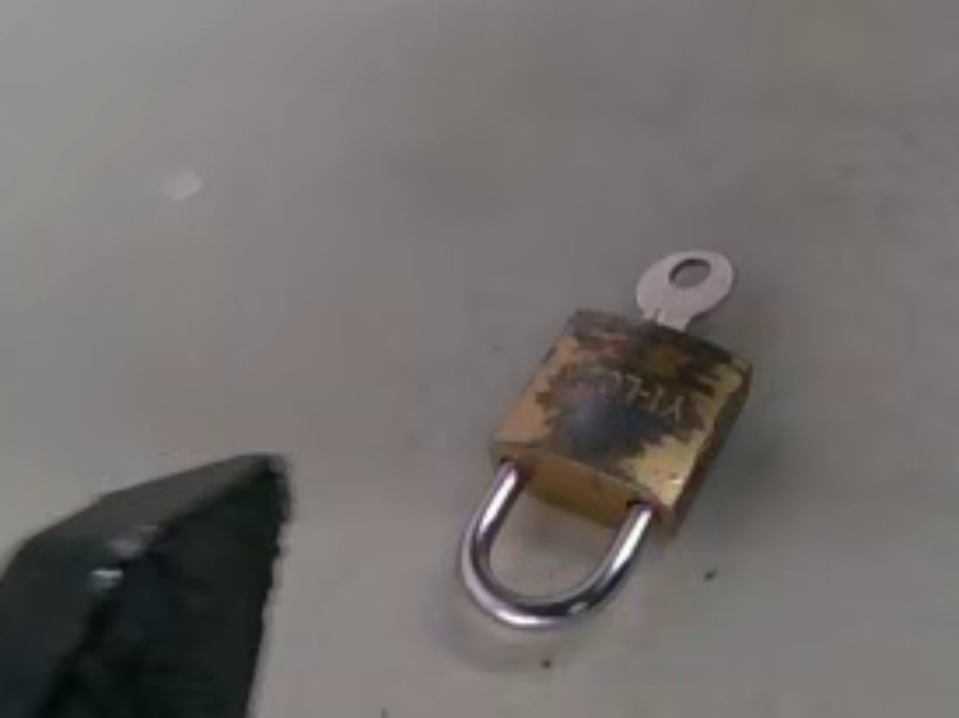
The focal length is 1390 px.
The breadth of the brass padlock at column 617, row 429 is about 2.4 cm.
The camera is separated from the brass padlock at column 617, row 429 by 15.8 cm.
